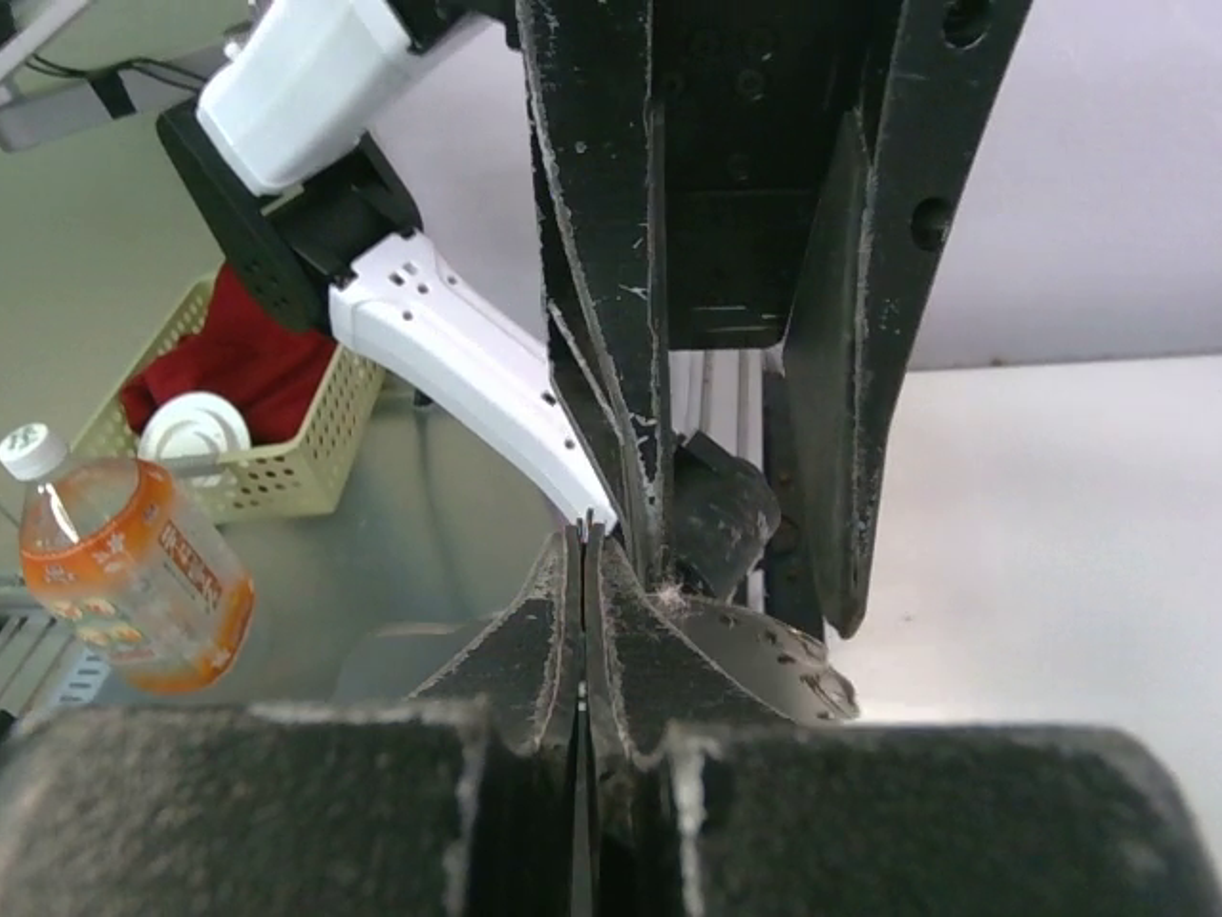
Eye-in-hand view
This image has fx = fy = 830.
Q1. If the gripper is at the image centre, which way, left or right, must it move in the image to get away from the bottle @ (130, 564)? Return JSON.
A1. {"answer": "right"}

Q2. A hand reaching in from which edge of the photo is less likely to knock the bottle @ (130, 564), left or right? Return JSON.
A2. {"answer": "right"}

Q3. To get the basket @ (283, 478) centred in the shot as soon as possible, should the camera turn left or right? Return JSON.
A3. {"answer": "left"}

